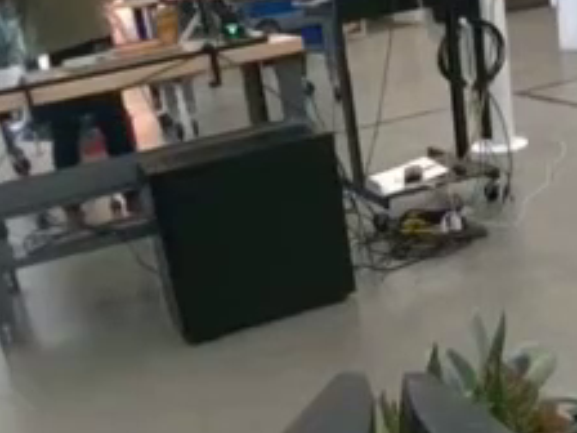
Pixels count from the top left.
[request] Need depth of pixel <338, 349> from the camera.
[reply] 2.34 m
[request] Compute the depth of pixel <39, 382> in camera coordinates.
[reply] 2.43 m
[request] Measure the straight-line distance from pixel <39, 382> to pixel <274, 387>.
[reply] 0.74 m
[request] I'd like to know the distance between pixel <256, 300> and pixel <63, 282>.
[reply] 0.98 m
[request] What's the z-distance of pixel <191, 271> from the camera?
[reply] 2.54 m
[request] Say whether pixel <63, 282> sits closer to the lens than pixel <251, 431> does.
[reply] no
[request] 1 m — is pixel <256, 300> closer than that to the camera?
[reply] no
